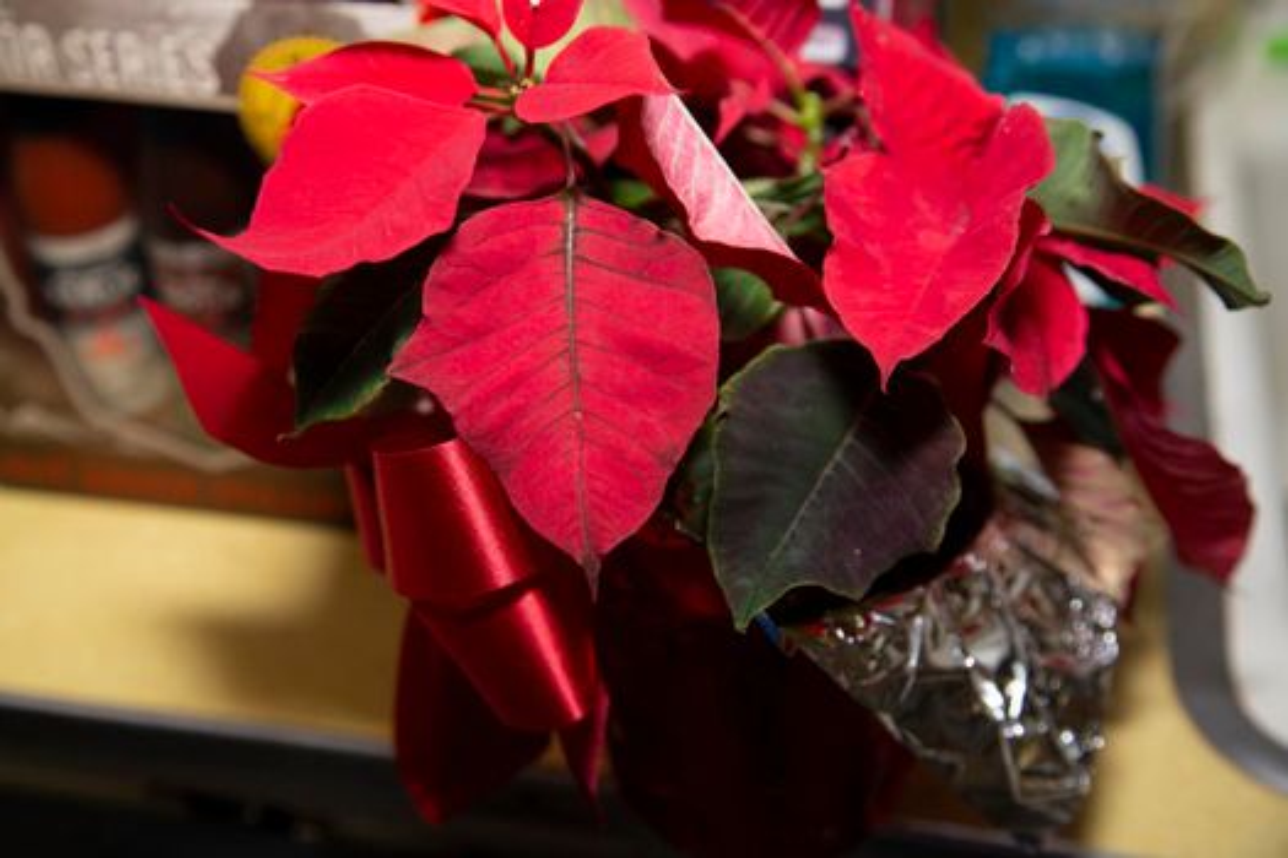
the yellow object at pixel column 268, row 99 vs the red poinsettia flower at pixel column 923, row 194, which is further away The yellow object is deeper.
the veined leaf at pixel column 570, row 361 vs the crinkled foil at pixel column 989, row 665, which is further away The crinkled foil is deeper.
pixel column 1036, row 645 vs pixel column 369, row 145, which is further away Pixel column 1036, row 645 is deeper.
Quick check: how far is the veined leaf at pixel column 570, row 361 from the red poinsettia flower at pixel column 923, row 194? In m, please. Just about 0.123 m.
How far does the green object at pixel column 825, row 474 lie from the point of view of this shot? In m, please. The camera is 0.699 m from the green object at pixel column 825, row 474.
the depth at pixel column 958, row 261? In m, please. The camera is 0.668 m from pixel column 958, row 261.
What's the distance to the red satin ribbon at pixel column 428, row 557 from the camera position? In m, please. About 0.733 m from the camera.
